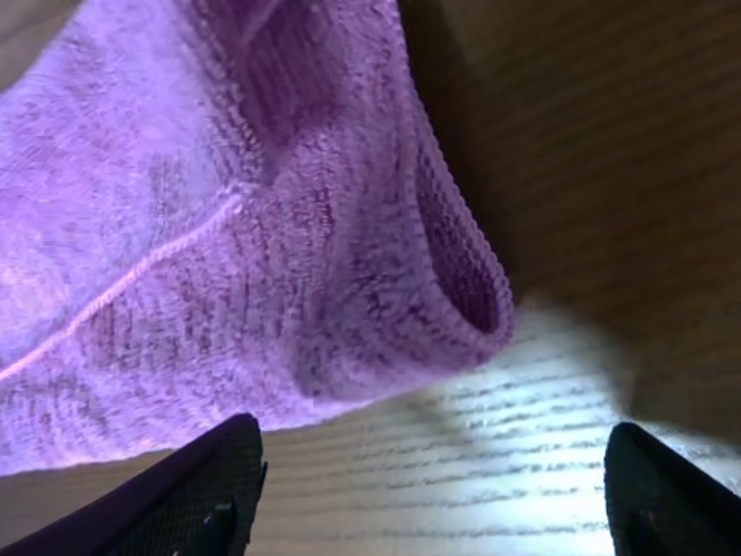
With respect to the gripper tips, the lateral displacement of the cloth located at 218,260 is 5.4 cm left.
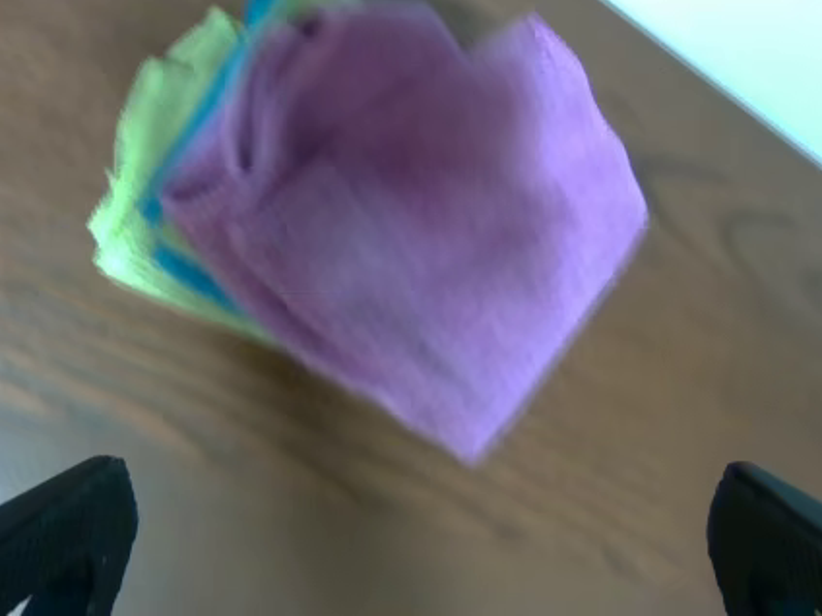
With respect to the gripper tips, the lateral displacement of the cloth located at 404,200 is 0.3 cm left.
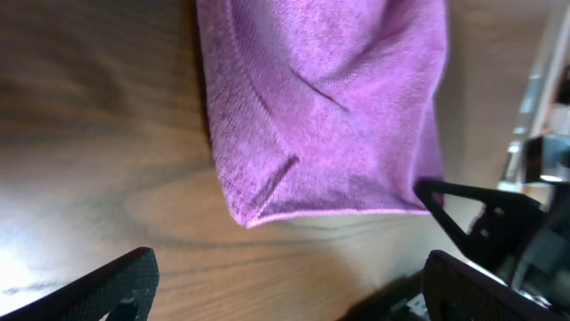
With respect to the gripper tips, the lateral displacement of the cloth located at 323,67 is 2.7 cm right.
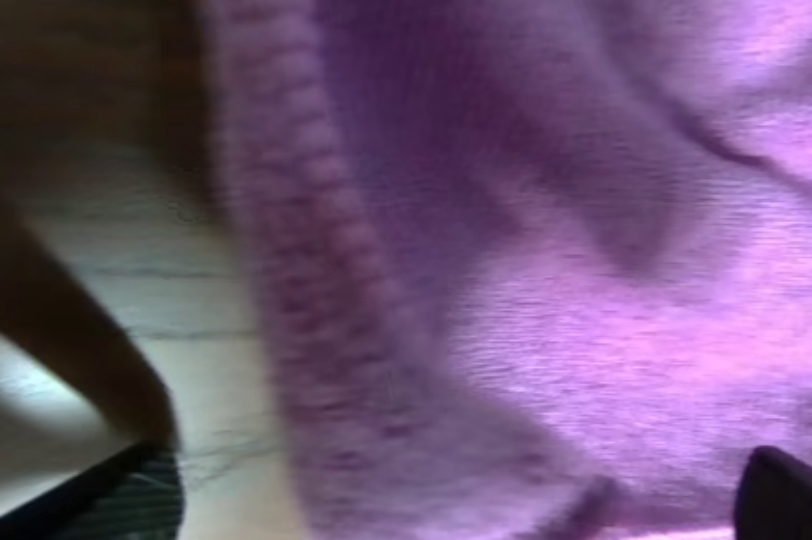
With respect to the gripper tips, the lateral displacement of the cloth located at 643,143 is 3.5 cm right.
